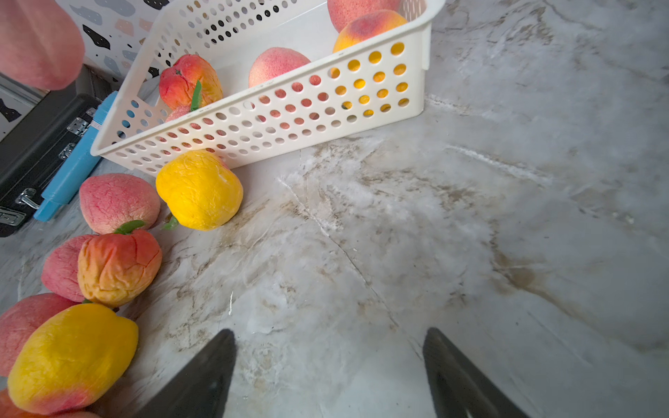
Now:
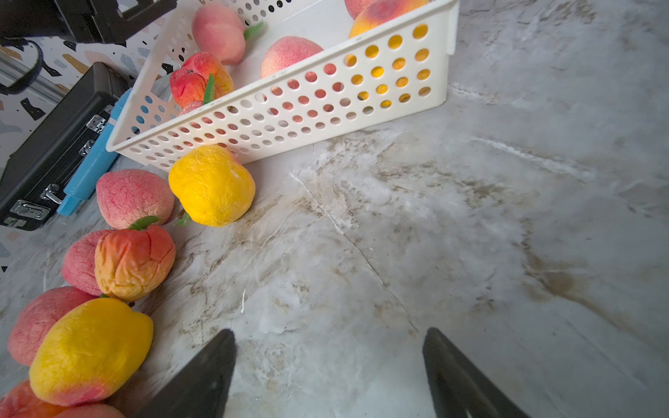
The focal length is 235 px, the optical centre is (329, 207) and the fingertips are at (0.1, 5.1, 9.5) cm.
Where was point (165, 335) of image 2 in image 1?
[150, 340]
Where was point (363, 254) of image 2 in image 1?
[348, 255]
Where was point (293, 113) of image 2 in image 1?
[280, 120]
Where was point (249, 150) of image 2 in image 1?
[237, 155]
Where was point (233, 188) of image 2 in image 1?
[221, 192]
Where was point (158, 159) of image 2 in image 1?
[144, 164]
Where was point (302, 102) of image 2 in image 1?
[289, 111]
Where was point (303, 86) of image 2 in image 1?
[290, 95]
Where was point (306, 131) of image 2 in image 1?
[292, 137]
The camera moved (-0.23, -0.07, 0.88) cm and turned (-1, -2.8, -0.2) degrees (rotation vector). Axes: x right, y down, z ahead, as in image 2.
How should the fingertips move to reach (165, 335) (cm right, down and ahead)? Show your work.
Same point in image 1: (150, 340)
Lens distortion: small
Without the rotation = (150, 340) rotated by (1, 2.8, 0.2) degrees = (169, 330)
Shift in y = 330 - 335 = -5 px, too small to triangulate
Depth ≈ 22.6 cm
Right of the camera ≈ -15.8 cm
Down from the camera ≈ 11.5 cm
Offset = (right, down, depth) - fingertips = (-15.8, 11.5, 22.6) - (0.1, 5.1, 9.5) = (-15.9, 6.4, 13.1) cm
Would closing now pinch that exact spot? no
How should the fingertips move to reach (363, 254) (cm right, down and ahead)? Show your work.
Same point in image 1: (348, 255)
Lens distortion: small
Without the rotation = (348, 255) rotated by (1, 2.8, 0.2) degrees = (359, 251)
Shift in x = 359 - 363 = -4 px, too small to triangulate
Depth ≈ 17.5 cm
Right of the camera ≈ 2.6 cm
Down from the camera ≈ 3.3 cm
Offset = (right, down, depth) - fingertips = (2.6, 3.3, 17.5) - (0.1, 5.1, 9.5) = (2.5, -1.8, 8.0) cm
Would closing now pinch that exact spot? no
